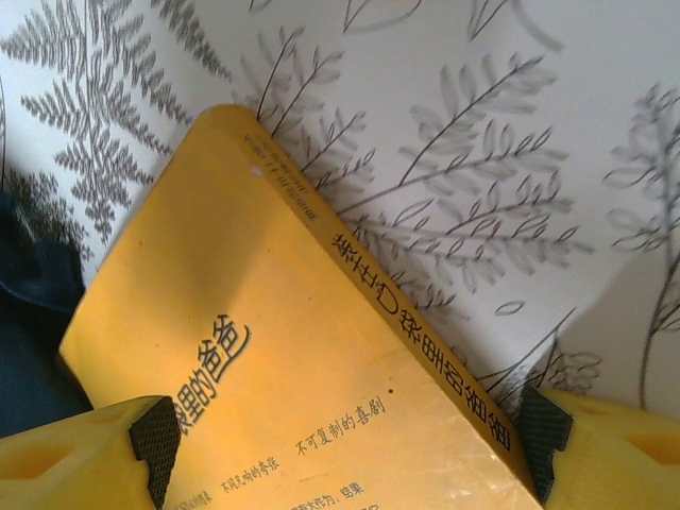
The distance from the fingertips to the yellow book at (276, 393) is 20 mm.
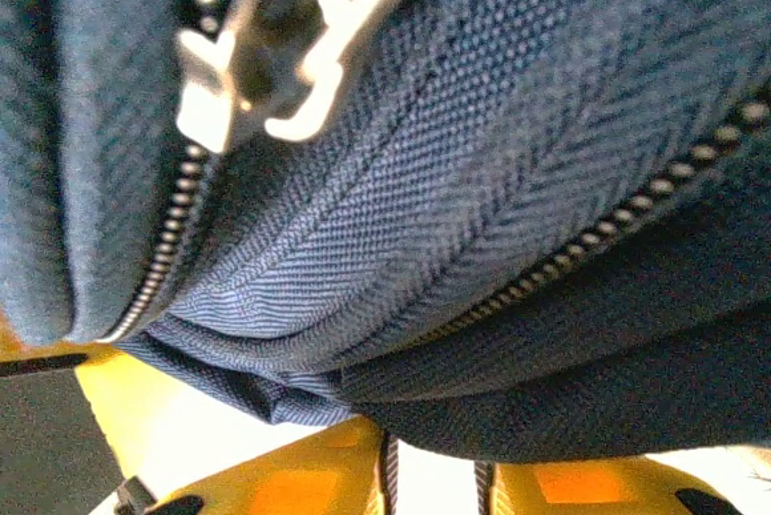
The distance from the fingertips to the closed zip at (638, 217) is 58 mm.
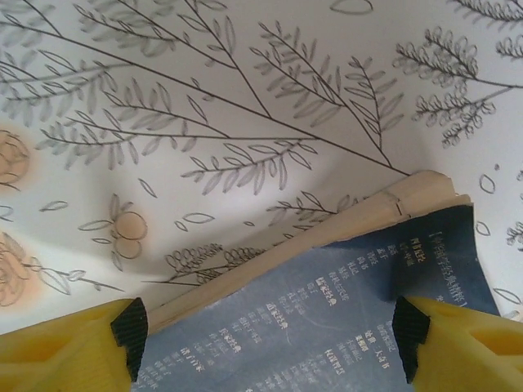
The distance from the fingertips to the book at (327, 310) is 19 mm.
